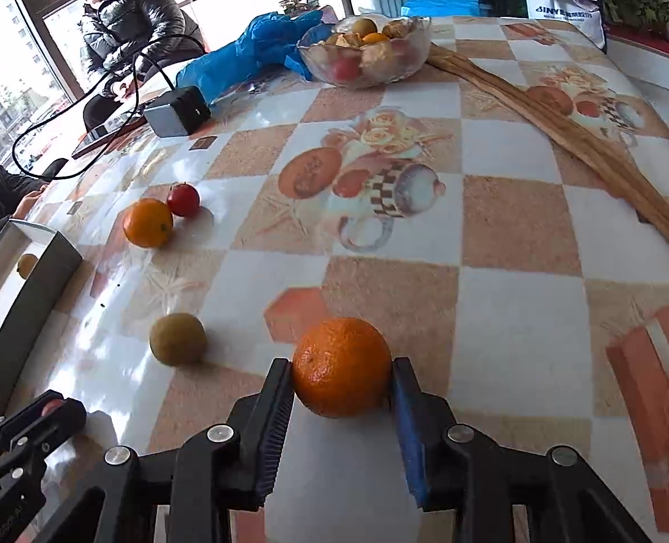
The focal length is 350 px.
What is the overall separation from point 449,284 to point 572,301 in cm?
5.9

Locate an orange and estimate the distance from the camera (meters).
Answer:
[341, 366], 0.104 meters

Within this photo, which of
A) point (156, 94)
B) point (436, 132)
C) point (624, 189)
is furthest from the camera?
point (156, 94)

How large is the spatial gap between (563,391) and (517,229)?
0.275ft

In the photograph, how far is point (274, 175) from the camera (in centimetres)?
22.8

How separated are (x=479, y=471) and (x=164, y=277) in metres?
0.197

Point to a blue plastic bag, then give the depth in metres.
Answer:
(247, 48), 0.318 metres

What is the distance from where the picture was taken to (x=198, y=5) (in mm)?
1264

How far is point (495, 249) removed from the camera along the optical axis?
15.4cm

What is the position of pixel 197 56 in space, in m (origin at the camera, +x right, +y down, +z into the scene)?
(-0.568, -0.891, 1.157)

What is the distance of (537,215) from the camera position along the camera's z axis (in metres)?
0.159

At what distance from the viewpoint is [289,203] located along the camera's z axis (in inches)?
8.12

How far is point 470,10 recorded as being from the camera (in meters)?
0.833

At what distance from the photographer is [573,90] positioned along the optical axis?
21.6 cm

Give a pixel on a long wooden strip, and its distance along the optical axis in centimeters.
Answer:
(620, 186), 14.4 centimeters

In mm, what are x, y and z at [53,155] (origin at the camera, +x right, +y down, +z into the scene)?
(-1612, -671, 1429)

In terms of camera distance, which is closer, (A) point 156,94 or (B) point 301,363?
(B) point 301,363

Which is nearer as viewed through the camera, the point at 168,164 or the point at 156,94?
the point at 168,164

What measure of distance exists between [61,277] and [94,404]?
5.16 inches

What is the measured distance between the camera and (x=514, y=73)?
25.1 cm
